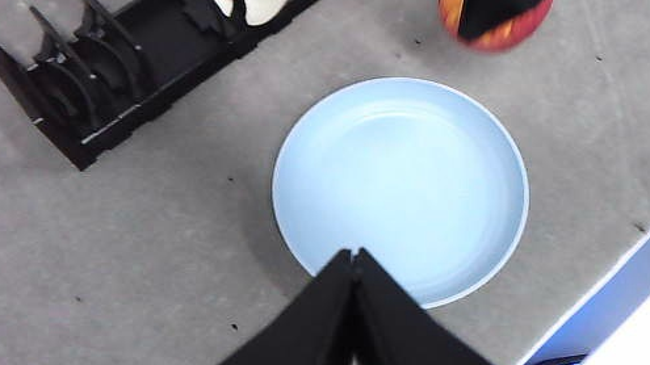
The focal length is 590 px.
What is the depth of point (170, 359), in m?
0.438
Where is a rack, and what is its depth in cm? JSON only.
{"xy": [122, 80], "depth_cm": 53.3}
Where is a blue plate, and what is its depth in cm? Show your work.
Pixel: (399, 170)
Endpoints: (279, 151), (524, 222)
Size in pixels = sqrt((524 - 279)^2 + (222 - 151)^2) = 255 px
True size ≈ 20.2 cm
Depth = focal length * true size / size in pixels = 590 * 20.2 / 255 = 46.7 cm
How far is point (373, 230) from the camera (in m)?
0.472
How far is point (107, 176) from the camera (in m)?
0.513
